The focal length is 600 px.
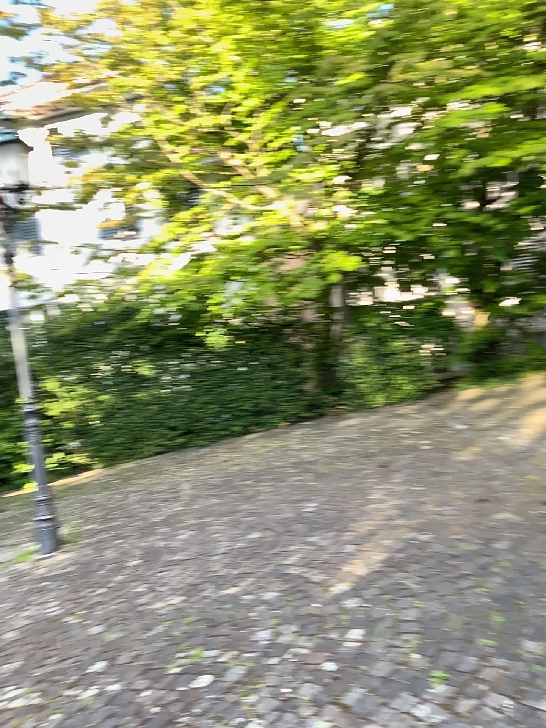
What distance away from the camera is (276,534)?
4.25m

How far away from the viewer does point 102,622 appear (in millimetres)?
3264

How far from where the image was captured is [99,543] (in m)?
4.98

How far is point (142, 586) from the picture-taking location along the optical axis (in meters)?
3.72

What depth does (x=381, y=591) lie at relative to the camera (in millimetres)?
2934

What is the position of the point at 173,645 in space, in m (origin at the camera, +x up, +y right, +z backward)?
(-1.36, -0.46, -2.83)

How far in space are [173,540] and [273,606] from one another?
5.59 ft

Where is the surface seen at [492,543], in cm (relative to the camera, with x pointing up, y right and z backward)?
(-101, 119, -326)

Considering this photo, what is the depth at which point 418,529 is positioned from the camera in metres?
3.73

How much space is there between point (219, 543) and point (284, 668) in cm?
189

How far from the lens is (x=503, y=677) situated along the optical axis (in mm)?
2109

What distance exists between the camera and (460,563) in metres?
3.08

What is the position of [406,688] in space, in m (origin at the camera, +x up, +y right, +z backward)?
(-1.18, 0.48, -2.14)

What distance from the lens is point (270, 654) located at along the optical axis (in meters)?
2.58

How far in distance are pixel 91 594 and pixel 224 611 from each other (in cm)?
111
